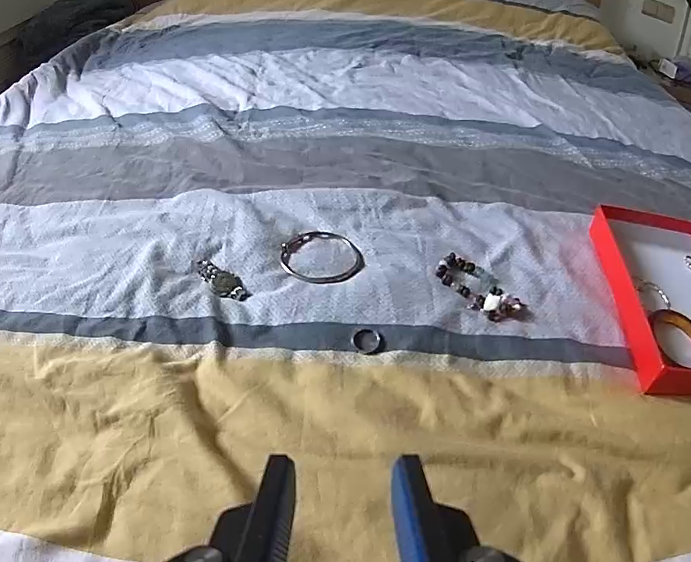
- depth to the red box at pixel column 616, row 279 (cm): 39.4
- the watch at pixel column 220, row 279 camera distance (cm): 40.3
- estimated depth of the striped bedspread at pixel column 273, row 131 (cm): 62.3
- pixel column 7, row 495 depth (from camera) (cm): 24.5
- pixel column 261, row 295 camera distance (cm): 39.1
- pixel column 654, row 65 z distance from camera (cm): 159.2
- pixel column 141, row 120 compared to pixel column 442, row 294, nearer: pixel column 442, row 294
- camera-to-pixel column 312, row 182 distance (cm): 51.2
